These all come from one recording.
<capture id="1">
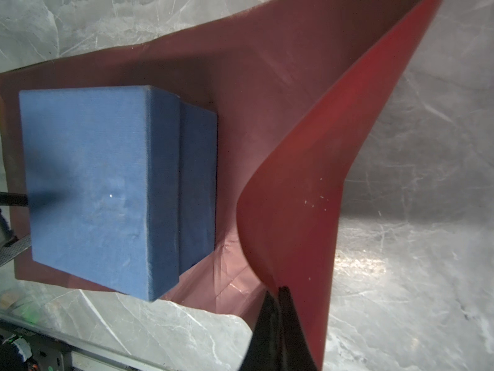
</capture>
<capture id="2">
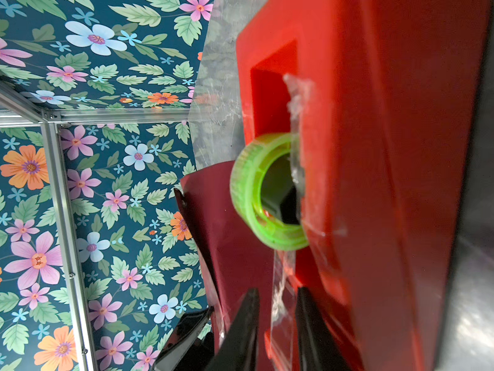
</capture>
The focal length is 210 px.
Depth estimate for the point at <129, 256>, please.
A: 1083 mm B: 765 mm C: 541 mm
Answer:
B
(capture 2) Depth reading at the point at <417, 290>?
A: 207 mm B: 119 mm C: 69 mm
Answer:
C
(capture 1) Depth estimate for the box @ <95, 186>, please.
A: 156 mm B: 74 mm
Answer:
A
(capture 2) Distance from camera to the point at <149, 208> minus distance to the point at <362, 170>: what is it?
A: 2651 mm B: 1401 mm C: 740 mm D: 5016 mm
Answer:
C
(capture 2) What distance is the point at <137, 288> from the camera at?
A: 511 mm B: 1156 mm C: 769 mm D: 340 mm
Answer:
C
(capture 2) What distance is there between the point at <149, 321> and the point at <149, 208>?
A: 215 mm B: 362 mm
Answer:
B
